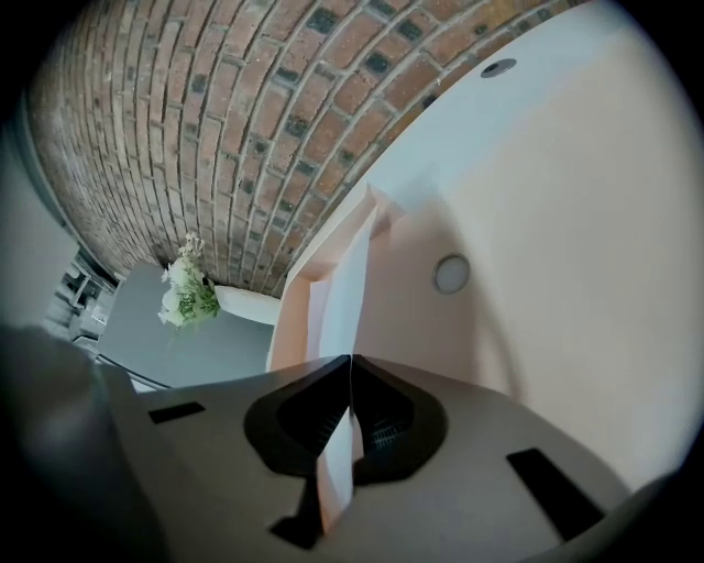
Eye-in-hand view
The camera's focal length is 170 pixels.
camera range to the surface at [332, 207]: 42 cm
the surface at [411, 208] depth: 16 cm
distance between the surface at [374, 158] and the surface at [411, 208]: 23 cm
depth to the surface at [374, 158]: 31 cm
the surface at [292, 317] observed depth: 23 cm
distance camera to the surface at [469, 144]: 12 cm
